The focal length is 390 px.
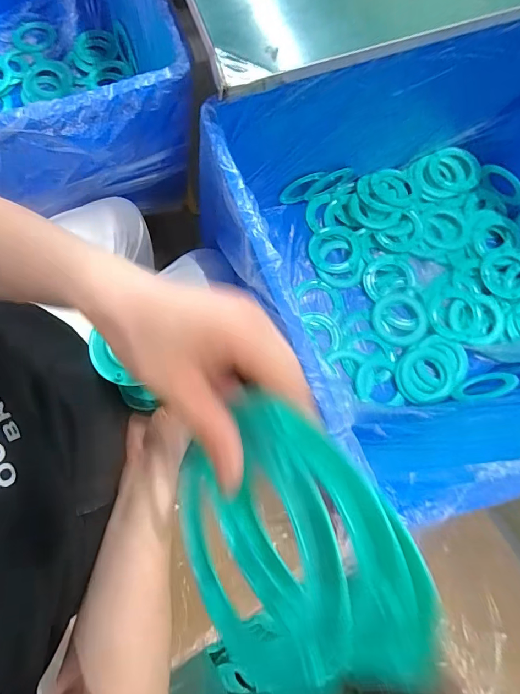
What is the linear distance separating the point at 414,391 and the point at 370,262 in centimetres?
26.7

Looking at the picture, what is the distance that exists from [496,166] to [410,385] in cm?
50.6

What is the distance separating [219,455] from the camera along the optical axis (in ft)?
0.582

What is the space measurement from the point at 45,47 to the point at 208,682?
1313mm

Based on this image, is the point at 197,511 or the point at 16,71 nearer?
the point at 197,511

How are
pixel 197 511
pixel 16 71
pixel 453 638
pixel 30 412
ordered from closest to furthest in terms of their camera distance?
1. pixel 197 511
2. pixel 30 412
3. pixel 453 638
4. pixel 16 71

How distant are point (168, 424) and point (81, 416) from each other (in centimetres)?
7.8

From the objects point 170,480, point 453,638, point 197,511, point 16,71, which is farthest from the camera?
point 16,71

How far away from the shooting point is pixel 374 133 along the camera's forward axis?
0.711m

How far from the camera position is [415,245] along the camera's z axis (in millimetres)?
891

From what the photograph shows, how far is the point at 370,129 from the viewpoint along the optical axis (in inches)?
27.23

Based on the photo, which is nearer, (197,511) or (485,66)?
(197,511)

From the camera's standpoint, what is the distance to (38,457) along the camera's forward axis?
29.6 centimetres

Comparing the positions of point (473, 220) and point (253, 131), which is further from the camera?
point (473, 220)

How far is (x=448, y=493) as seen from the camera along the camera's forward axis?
0.459m

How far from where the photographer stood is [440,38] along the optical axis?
1.586 feet

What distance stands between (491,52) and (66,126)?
24.51 inches

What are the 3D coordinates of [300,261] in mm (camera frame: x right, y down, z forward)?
(72, -192, 848)

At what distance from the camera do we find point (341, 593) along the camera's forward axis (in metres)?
0.160

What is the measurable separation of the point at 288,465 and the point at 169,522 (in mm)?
217

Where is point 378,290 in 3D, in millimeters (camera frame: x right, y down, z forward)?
(227, -131, 867)

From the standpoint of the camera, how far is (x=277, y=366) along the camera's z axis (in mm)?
200

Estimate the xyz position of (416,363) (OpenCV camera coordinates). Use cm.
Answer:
(28.6, 1.7, 85.9)
